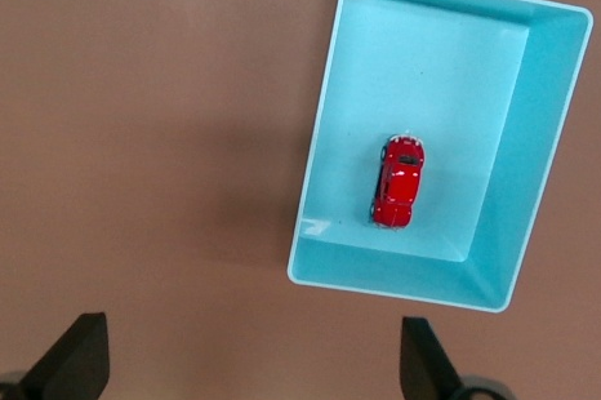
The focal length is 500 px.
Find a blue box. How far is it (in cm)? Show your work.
Pixel: (521, 170)
Edge pixels: (315, 121), (549, 167)
Size in the image = sqrt((549 - 315)^2 + (167 - 121)^2) = 238 px
Physical size ≈ 25.2 cm
Depth = focal length * physical size / size in the image = 500 * 25.2 / 238 = 52.9 cm
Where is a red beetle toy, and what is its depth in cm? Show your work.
Pixel: (397, 181)
Edge pixels: (390, 227), (408, 136)
Size in the image = sqrt((408 - 390)^2 + (227 - 136)^2) = 93 px
Physical size ≈ 10.7 cm
Depth = focal length * physical size / size in the image = 500 * 10.7 / 93 = 57.5 cm
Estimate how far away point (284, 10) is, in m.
0.555
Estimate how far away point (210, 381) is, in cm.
65.3
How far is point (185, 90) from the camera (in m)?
0.571
